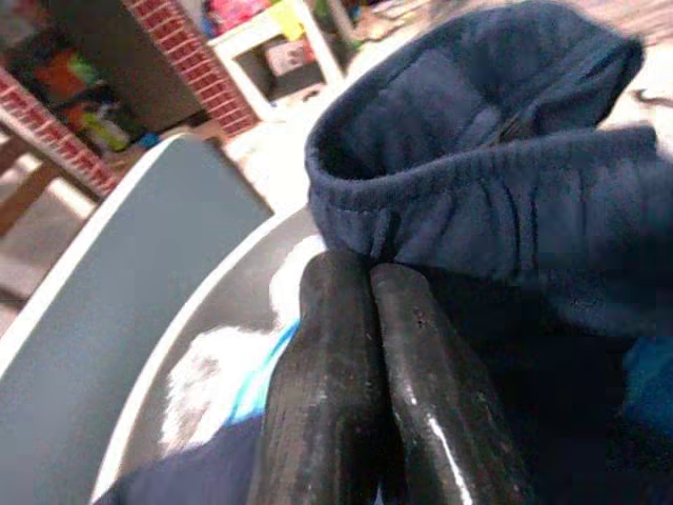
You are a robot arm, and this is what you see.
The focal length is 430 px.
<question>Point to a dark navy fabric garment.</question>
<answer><494, 179></answer>
